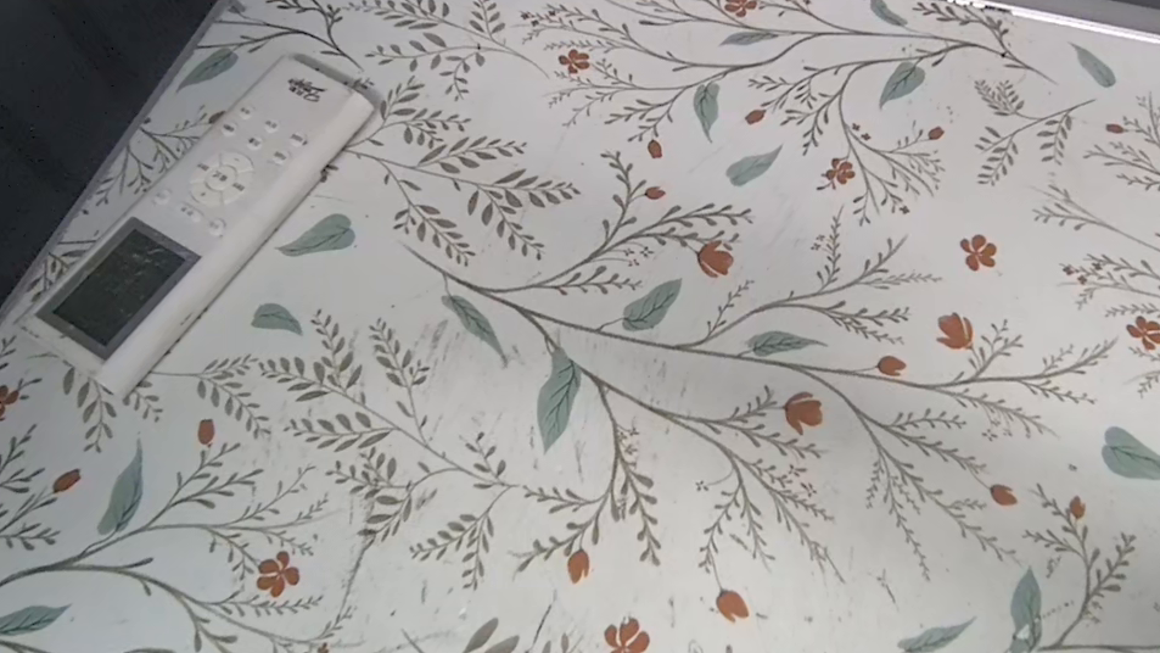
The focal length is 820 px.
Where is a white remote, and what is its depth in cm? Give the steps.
Location: (225, 196)
Edges: (160, 178), (248, 259)
Span in pixels = sqrt((248 - 160)^2 + (259 - 178)^2) = 120 px
True span ≈ 5.3 cm
Distance = focal length * true span / span in pixels = 820 * 5.3 / 120 = 36.2 cm
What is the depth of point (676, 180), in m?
0.379
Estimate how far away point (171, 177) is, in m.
0.355
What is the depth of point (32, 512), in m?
0.303
